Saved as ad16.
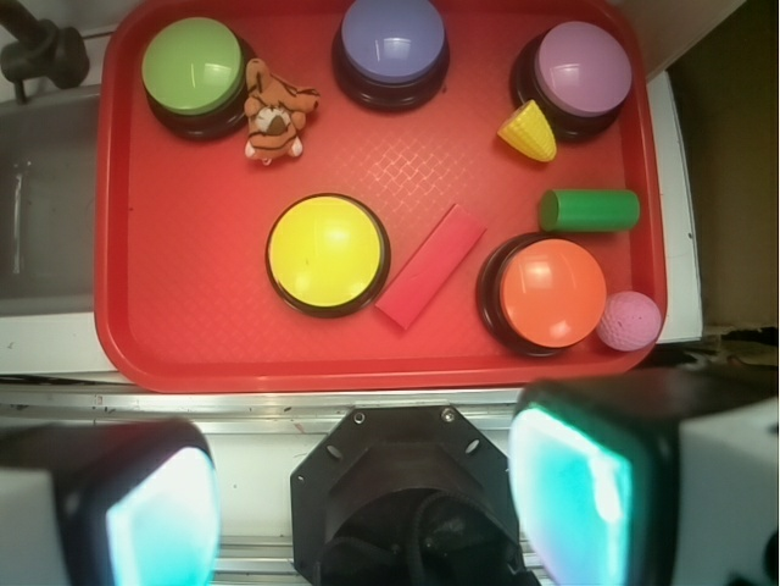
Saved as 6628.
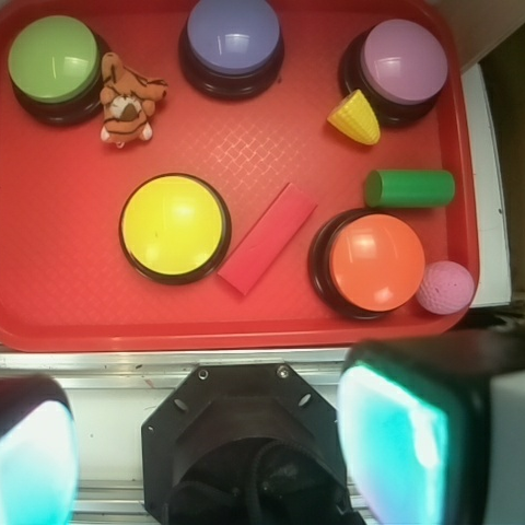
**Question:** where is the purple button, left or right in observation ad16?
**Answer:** right

